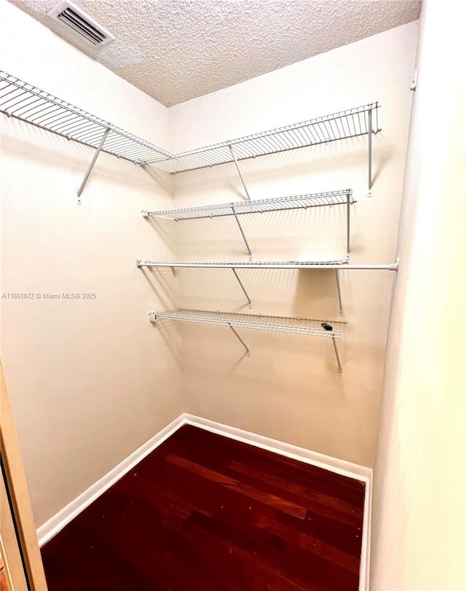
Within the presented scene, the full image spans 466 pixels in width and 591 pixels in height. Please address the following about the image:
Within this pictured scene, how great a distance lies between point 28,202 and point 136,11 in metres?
0.96

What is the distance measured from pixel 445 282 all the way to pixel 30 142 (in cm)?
162

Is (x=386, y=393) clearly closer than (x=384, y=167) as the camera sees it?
Yes

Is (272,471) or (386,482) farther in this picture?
(272,471)

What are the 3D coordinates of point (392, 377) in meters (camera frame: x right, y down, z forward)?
(0.57, 0.29, 0.97)

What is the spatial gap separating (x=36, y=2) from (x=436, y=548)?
2.01 m

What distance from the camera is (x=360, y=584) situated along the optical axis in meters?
1.13

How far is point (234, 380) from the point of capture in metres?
1.99

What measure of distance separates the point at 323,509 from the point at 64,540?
1.34m

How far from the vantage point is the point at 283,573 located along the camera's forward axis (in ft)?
3.90

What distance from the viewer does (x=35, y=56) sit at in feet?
3.96

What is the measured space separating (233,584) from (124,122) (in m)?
2.41

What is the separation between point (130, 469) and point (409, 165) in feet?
7.46

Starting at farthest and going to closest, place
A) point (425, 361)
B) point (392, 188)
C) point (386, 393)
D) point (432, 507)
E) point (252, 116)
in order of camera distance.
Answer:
point (252, 116) → point (392, 188) → point (386, 393) → point (425, 361) → point (432, 507)

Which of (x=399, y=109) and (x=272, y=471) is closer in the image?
(x=399, y=109)

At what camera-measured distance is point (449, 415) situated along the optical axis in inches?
12.9

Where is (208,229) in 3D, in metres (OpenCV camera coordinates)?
(-0.17, -0.47, 1.92)

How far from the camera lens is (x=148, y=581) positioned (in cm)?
117

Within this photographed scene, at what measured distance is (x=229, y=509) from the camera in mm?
1482

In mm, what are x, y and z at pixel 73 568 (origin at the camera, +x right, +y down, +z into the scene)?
(-719, 1230, 1218)

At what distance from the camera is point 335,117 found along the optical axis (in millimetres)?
1173

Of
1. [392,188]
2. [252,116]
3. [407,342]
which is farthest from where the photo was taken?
[252,116]

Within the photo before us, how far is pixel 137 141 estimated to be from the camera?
1375mm
